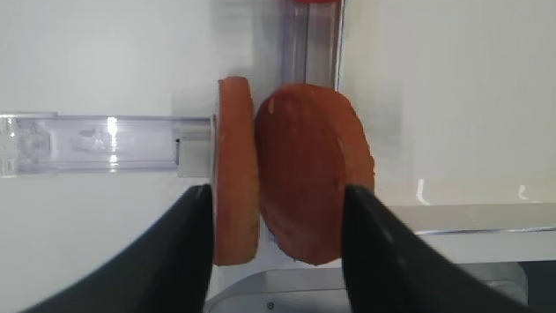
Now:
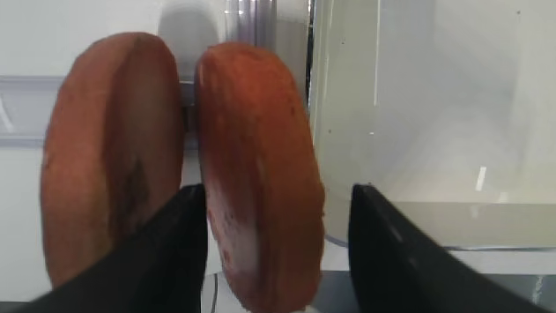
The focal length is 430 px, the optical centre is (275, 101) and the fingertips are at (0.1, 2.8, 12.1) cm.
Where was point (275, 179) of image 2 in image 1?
[349, 150]
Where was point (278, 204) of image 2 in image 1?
[353, 164]
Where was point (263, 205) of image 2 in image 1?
[344, 165]
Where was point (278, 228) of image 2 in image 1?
[353, 178]
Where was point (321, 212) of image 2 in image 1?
[372, 172]
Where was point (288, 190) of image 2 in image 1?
[357, 157]
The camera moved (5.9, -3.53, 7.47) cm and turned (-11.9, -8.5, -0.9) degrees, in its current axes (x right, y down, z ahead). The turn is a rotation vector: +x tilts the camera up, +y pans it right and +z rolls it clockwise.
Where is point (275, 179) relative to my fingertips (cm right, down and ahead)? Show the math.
In image 1: (349, 150)
Lens distortion: small
Corrected for the turn = (349, 150) rotated by (11.9, 8.5, 0.9) degrees = (417, 62)
Parallax in x = 417 − 275 = 142 px
Pixels from centre = 417 − 275 = 142 px
Depth = (focal length × move right − pixels from centre × move ahead) ÷ parallax = (430 × 5.9 − 142 × 7.47) ÷ 142 = (2537 − 1060.74) ÷ 142 = 1476.26 ÷ 142 = 10.4 cm
Right of the camera = (x − centre x) × depth ÷ focal length = (275 − 275) × 10.4 ÷ 430 = 0.0 cm
Down from the camera = (y − centre y) × depth ÷ focal length = (179 − 101) × 10.4 ÷ 430 = 1.9 cm
From the fingertips = (right, down, depth) − fingertips = (0.0, 1.9, 10.4) − (0.1, 2.8, 12.1) = (-0.1, -0.9, -1.7) cm
Between the fingers? maybe
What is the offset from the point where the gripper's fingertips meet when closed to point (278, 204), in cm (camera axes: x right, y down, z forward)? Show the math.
In image 1: (353, 164)
Lens distortion: small
Corrected for the turn = (353, 164) rotated by (11.9, 8.5, 0.9) degrees = (420, 77)
Parallax in x = 420 − 278 = 142 px
Pixels from centre = 420 − 275 = 145 px
Depth = (focal length × move right − pixels from centre × move ahead) ÷ parallax = (430 × 5.9 − 145 × 7.47) ÷ 142 = (2537 − 1083.15) ÷ 142 = 1453.85 ÷ 142 = 10.2 cm
Right of the camera = (x − centre x) × depth ÷ focal length = (278 − 275) × 10.2 ÷ 430 = 0.1 cm
Down from the camera = (y − centre y) × depth ÷ focal length = (204 − 101) × 10.2 ÷ 430 = 2.4 cm
From the fingertips = (right, down, depth) − fingertips = (0.1, 2.4, 10.2) − (0.1, 2.8, 12.1) = (0.0, -0.4, -1.9) cm
Between the fingers? yes
